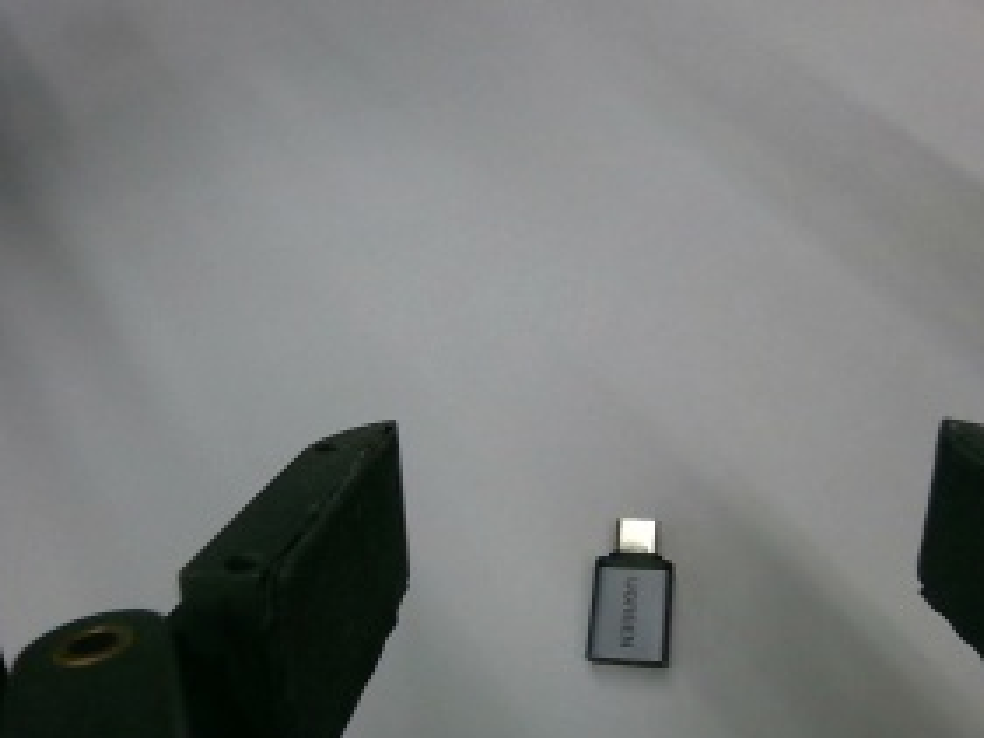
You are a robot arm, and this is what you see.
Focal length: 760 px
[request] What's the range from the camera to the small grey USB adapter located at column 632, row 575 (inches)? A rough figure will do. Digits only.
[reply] 5
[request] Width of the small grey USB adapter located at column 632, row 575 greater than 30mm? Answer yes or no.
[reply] No.
